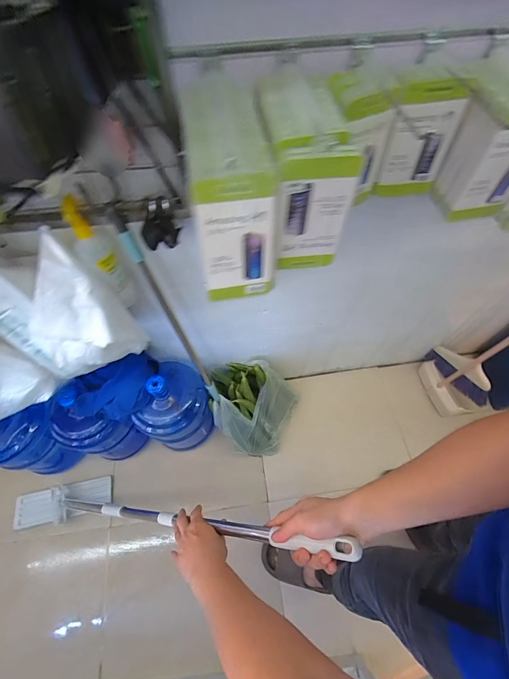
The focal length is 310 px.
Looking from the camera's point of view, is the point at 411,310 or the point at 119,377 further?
the point at 411,310

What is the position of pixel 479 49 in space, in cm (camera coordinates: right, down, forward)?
(30.0, -38.5, 41.4)

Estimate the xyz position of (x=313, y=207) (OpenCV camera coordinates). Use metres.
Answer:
(0.071, -0.157, 0.370)

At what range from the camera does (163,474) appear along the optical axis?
1256mm

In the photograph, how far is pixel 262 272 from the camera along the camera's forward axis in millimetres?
418

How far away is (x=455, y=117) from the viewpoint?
16.45 inches

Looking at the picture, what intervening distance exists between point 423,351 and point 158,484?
48.88 inches

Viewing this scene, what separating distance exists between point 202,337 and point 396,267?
0.622m

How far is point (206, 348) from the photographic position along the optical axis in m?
1.102

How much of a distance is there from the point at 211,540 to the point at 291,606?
2.700ft

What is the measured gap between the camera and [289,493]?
4.026ft

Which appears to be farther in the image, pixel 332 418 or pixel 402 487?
pixel 332 418

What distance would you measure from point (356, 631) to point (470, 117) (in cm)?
139.5

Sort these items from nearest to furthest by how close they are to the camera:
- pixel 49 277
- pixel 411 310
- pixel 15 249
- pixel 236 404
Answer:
pixel 49 277
pixel 15 249
pixel 411 310
pixel 236 404

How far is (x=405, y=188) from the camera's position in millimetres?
512

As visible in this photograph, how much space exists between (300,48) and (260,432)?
106.2cm

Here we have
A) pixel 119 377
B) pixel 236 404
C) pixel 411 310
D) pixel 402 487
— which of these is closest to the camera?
pixel 402 487

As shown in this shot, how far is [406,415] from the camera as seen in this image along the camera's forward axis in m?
1.337

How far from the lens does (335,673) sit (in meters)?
0.278

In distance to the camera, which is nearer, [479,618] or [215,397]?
[479,618]

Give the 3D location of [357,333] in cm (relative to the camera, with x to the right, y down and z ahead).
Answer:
(37.2, -2.1, 112.3)

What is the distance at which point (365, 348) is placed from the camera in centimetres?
123.7

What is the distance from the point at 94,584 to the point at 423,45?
5.310 feet
